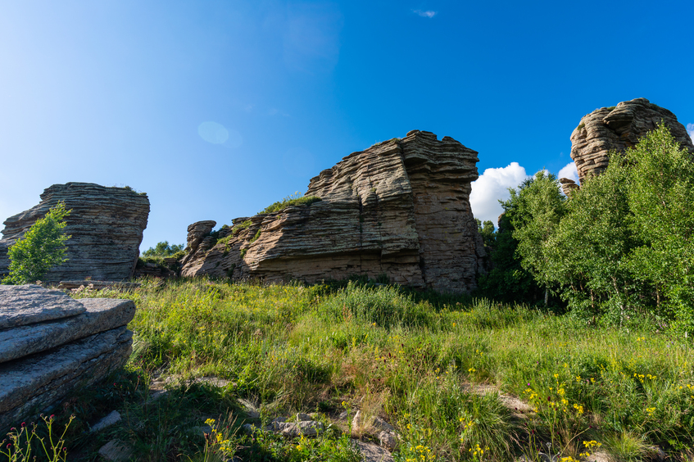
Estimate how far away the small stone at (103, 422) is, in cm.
352.9
